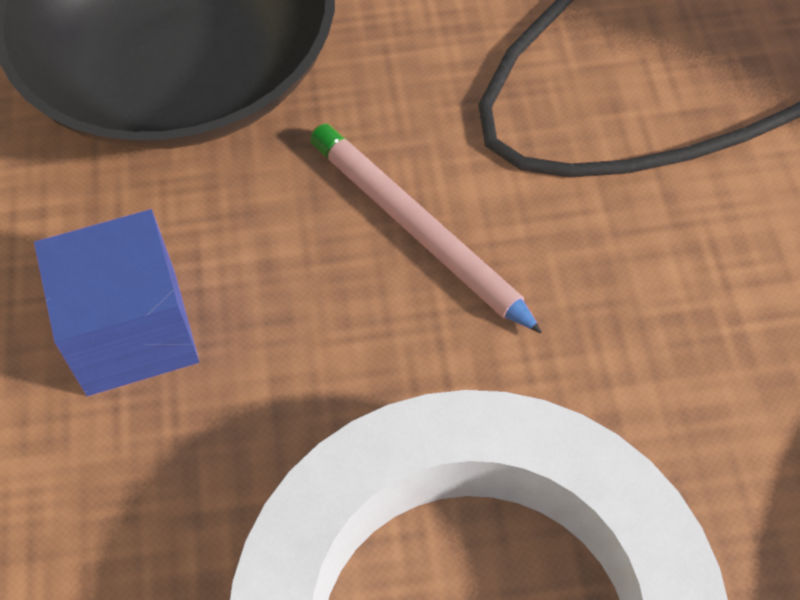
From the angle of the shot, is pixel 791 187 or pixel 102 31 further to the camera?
pixel 102 31

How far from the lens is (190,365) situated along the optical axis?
0.324 metres

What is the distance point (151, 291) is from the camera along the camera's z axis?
0.981ft

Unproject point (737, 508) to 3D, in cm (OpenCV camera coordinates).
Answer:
(8.7, 5.4, 29.9)

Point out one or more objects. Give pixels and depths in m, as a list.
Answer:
- block (115, 303): 0.297 m

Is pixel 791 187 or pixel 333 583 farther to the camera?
pixel 791 187

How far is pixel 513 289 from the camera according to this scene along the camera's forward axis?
32.6 cm

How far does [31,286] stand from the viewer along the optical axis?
33.8cm

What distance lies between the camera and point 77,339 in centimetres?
29.4

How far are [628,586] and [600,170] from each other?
0.427ft

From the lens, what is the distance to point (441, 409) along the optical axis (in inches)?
11.37

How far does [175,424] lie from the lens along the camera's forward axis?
315 mm

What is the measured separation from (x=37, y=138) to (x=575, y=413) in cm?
19.3

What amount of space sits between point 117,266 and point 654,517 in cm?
15.0

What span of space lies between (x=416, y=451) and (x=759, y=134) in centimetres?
15.6

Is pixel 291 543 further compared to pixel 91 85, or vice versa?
pixel 91 85

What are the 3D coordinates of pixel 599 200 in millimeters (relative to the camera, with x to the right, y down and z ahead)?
(60, -30, 349)

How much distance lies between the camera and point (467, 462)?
0.927ft
